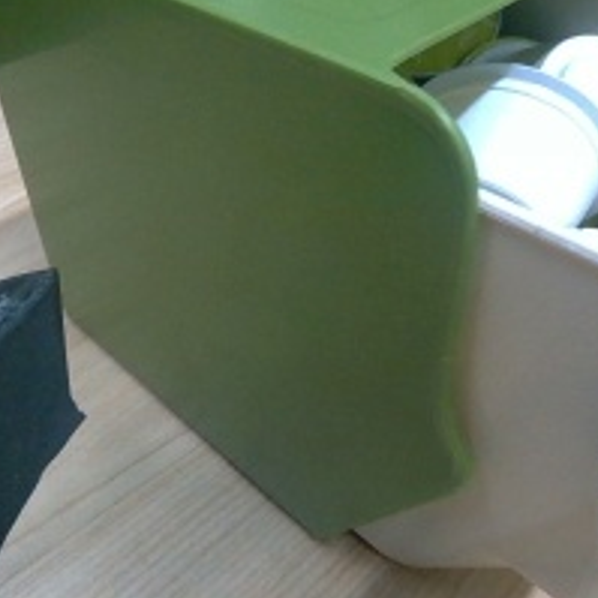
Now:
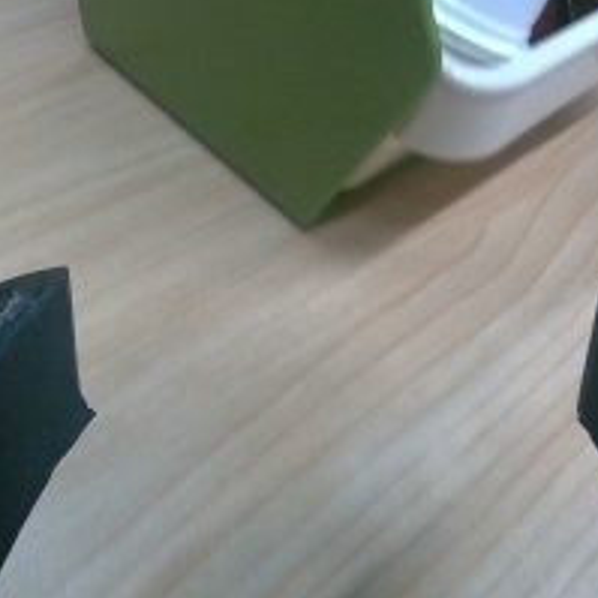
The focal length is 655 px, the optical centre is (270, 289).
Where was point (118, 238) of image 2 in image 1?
[120, 576]
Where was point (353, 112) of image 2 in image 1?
[367, 479]
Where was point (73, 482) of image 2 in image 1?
out of view
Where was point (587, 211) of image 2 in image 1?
out of view
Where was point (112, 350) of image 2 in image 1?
out of view
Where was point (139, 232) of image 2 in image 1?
[142, 565]
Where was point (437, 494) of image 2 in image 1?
out of view
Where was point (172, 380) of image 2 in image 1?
out of view
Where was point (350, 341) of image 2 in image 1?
out of view
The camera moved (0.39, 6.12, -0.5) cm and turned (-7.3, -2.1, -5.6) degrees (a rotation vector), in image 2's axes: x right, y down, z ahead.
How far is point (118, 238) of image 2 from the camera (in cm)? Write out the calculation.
Match in image 1: (120, 576)
Lens distortion: small
Without the rotation = (120, 576) rotated by (7.3, 2.1, 5.6) degrees = (129, 466)
Parallax in y = 466 - 238 = 228 px
Pixels from centre = 466 - 289 = 177 px
Depth = (focal length * move down - pixels from centre * move ahead) / parallax = (655 * 6.12 - 177 * (-0.5)) / 228 = (4008.6 - (-88.5)) / 228 = 4097.1 / 228 = 18.0 cm
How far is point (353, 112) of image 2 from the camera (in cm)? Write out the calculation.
Match in image 1: (367, 479)
Lens distortion: small
Without the rotation = (367, 479) rotated by (7.3, 2.1, 5.6) degrees = (374, 402)
Parallax in y = 402 - 112 = 290 px
Pixels from centre = 402 - 289 = 113 px
Depth = (focal length * move down - pixels from centre * move ahead) / parallax = (655 * 6.12 - 113 * (-0.5)) / 290 = (4008.6 - (-56.5)) / 290 = 4065.1 / 290 = 14.0 cm
